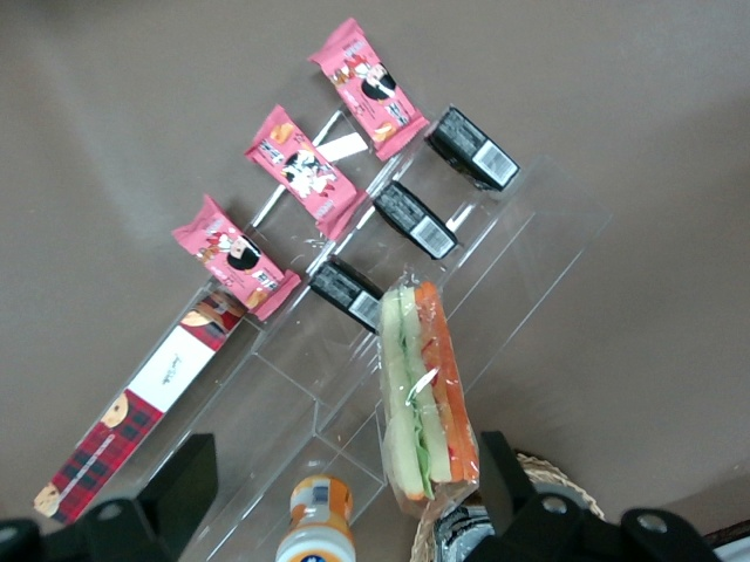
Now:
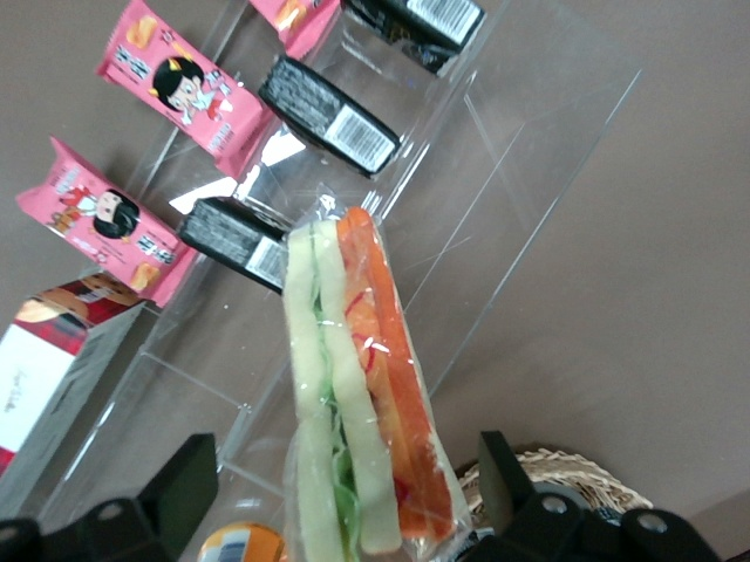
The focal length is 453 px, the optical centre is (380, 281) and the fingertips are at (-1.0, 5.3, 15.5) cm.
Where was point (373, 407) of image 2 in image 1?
[437, 407]
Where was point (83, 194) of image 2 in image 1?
[223, 237]
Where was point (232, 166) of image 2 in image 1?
[328, 228]
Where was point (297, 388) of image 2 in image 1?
[392, 392]
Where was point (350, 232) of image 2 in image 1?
[424, 298]
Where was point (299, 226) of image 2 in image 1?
[391, 290]
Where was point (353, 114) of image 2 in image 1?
[430, 221]
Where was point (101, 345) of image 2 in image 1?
[222, 344]
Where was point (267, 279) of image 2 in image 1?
[362, 318]
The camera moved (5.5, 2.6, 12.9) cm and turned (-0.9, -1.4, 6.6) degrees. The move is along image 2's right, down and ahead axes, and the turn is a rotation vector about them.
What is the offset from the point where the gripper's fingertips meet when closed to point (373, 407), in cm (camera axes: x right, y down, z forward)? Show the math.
Match in image 1: (437, 407)
Lens distortion: small
Without the rotation = (437, 407) rotated by (0.9, 1.4, -6.6) degrees = (462, 392)
Parallax in x = 462 - 373 = 89 px
Pixels from centre = 462 - 380 = 82 px
Depth = (focal length * move right - pixels from centre * move ahead) / parallax = (453 * 5.5 - 82 * 12.9) / 89 = (2491.5 - 1057.8) / 89 = 1433.7 / 89 = 16.1 cm
Right of the camera = (x - centre x) * depth / focal length = (373 - 380) * 16.1 / 453 = -0.2 cm
Down from the camera = (y - centre y) * depth / focal length = (407 - 281) * 16.1 / 453 = 4.5 cm
Offset = (right, down, depth) - fingertips = (-0.2, 4.5, 16.1) - (-1.0, 5.3, 15.5) = (0.8, -0.8, 0.6) cm
Is that point where the fingertips would close? maybe
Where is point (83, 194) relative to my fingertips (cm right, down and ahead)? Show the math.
Match in image 1: (223, 237)
Lens distortion: small
Without the rotation = (223, 237) rotated by (0.9, 1.4, -6.6) degrees = (231, 248)
Parallax in x = 231 - 83 = 148 px
Pixels from centre = 231 - 380 = -149 px
Depth = (focal length * move right - pixels from centre * move ahead) / parallax = (453 * 5.5 - (-149) * 12.9) / 148 = (2491.5 - (-1922.1)) / 148 = 4413.6 / 148 = 29.8 cm
Right of the camera ~ -19.7 cm
Down from the camera ~ -5.8 cm
Offset = (right, down, depth) - fingertips = (-19.7, -5.8, 29.8) - (-1.0, 5.3, 15.5) = (-18.7, -11.1, 14.3) cm
Is that point where the fingertips would close? no
